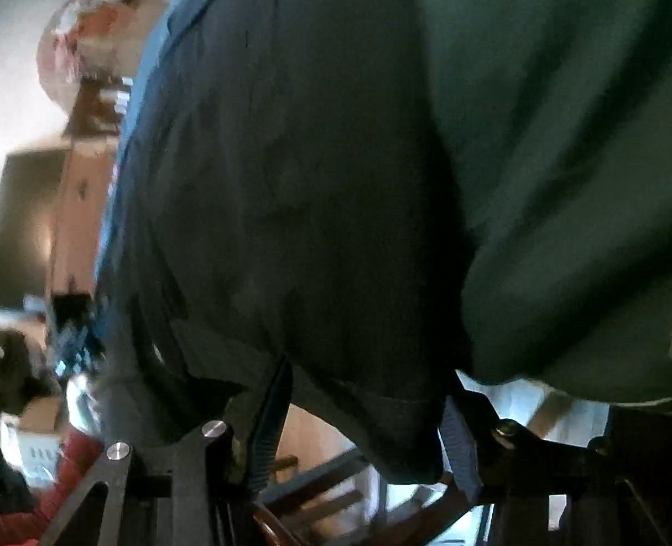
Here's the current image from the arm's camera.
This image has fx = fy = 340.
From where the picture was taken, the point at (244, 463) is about 6.4 cm away.
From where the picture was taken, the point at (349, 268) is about 10.0 cm away.
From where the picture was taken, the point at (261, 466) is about 7.1 cm away.
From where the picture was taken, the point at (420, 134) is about 8.0 cm away.
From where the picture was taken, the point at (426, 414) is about 9.5 cm away.
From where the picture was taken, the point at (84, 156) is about 132.8 cm away.
